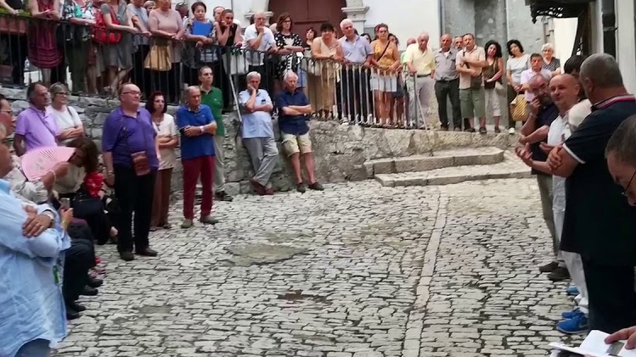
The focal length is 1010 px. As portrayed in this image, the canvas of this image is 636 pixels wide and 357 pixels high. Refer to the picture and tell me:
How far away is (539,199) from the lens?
1443cm

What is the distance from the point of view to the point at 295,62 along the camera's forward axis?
18.1 metres

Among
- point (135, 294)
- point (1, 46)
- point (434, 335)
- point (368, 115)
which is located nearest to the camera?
point (434, 335)

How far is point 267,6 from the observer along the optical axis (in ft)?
84.4

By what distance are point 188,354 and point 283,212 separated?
684 cm

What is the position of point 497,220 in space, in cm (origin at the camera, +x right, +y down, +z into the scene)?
(222, 52, 1279)

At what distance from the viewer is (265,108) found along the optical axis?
15.8m

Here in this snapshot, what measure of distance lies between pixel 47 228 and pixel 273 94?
1233 cm

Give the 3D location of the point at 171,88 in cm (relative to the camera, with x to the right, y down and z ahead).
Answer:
(-237, -146, 1632)

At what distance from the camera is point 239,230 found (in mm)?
12641

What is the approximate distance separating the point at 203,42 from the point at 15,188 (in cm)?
981

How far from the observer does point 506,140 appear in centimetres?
1926

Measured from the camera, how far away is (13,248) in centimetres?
466

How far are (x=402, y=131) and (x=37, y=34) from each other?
25.0 ft

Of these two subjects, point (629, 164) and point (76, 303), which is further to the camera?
point (76, 303)

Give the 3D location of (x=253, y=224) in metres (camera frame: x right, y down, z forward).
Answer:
(-0.83, 0.59, 13.09)

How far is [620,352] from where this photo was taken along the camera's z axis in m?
3.80

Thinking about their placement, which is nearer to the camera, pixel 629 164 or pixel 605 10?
pixel 629 164

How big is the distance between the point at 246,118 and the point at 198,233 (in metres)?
3.71

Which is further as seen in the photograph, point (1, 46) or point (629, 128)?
point (1, 46)

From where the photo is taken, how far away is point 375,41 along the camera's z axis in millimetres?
20476

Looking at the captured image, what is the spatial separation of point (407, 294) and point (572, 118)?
8.21ft

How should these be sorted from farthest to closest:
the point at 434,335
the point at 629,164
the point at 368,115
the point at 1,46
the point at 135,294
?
the point at 368,115 > the point at 1,46 > the point at 135,294 > the point at 434,335 > the point at 629,164
